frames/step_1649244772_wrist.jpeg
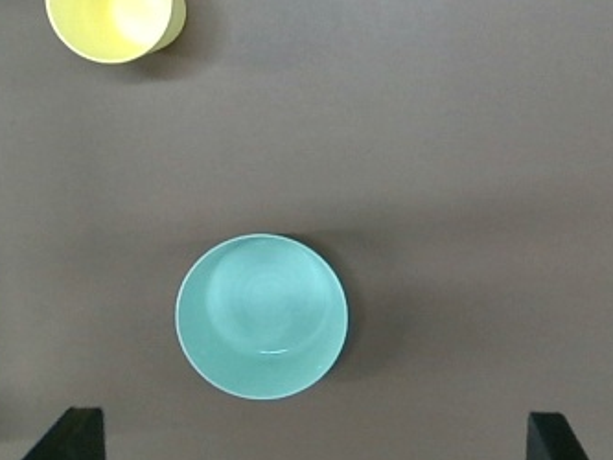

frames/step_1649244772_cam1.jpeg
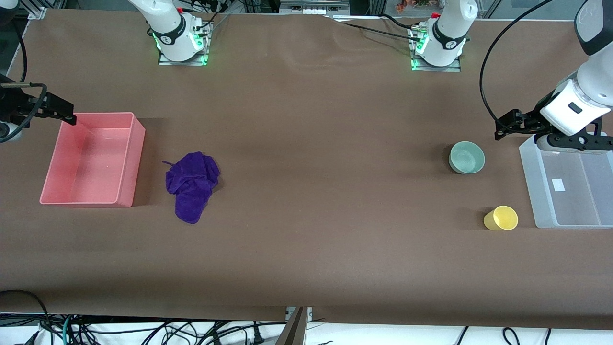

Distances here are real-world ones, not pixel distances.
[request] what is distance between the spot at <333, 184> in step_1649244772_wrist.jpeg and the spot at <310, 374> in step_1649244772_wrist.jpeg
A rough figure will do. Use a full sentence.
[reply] Measured in 3D, the distance from the spot at <333, 184> in step_1649244772_wrist.jpeg to the spot at <310, 374> in step_1649244772_wrist.jpeg is 14 cm.
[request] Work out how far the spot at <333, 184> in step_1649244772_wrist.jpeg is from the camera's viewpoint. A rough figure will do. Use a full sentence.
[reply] By my estimate, the spot at <333, 184> in step_1649244772_wrist.jpeg is 54 cm from the camera.
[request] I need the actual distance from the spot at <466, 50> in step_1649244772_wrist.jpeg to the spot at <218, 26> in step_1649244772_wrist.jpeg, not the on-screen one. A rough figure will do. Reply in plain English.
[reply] Straight-line distance, the spot at <466, 50> in step_1649244772_wrist.jpeg to the spot at <218, 26> in step_1649244772_wrist.jpeg: 18 cm.
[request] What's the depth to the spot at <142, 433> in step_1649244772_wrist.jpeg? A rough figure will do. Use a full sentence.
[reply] The spot at <142, 433> in step_1649244772_wrist.jpeg is at a depth of 60 cm.
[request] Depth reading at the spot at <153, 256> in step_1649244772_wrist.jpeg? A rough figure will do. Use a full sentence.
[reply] The spot at <153, 256> in step_1649244772_wrist.jpeg lies at roughly 56 cm from the camera.
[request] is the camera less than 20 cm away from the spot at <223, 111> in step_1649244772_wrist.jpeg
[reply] No.
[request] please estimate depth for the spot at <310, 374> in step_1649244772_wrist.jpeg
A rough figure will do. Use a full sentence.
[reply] The spot at <310, 374> in step_1649244772_wrist.jpeg sits 54 cm from the camera.
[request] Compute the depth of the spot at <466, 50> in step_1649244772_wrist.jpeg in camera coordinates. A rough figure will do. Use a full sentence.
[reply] The spot at <466, 50> in step_1649244772_wrist.jpeg has a depth from the camera of 51 cm.
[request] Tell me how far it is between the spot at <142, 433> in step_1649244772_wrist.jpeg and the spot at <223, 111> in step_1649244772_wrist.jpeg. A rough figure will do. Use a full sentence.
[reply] The spot at <142, 433> in step_1649244772_wrist.jpeg and the spot at <223, 111> in step_1649244772_wrist.jpeg sit about 27 cm from each other.
